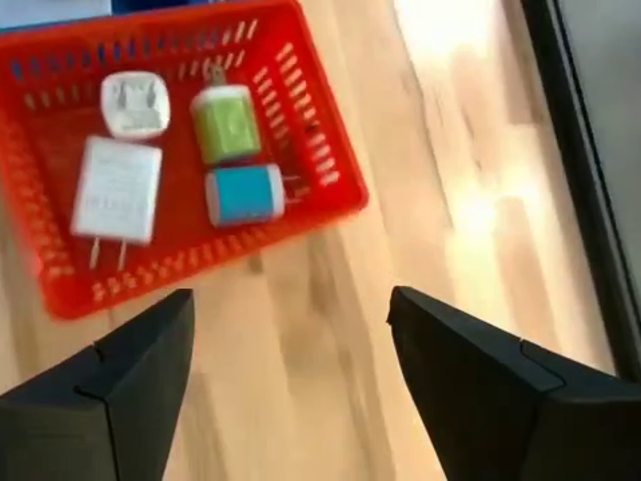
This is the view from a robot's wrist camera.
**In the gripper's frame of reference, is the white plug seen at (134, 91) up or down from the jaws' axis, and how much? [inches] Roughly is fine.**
It's 2 inches up in the gripper's frame.

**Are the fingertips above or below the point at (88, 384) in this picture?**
The fingertips appear above the point at (88, 384) in the picture.

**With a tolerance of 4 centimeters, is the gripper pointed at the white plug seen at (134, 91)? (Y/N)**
N.

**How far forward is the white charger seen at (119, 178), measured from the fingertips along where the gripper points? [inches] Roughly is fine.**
4 inches forward.

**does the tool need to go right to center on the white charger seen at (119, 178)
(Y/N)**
N.

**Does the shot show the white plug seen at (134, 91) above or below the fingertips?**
The white plug seen at (134, 91) appears above the fingertips in the shot.

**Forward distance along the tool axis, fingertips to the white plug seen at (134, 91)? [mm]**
It's 119 millimeters.

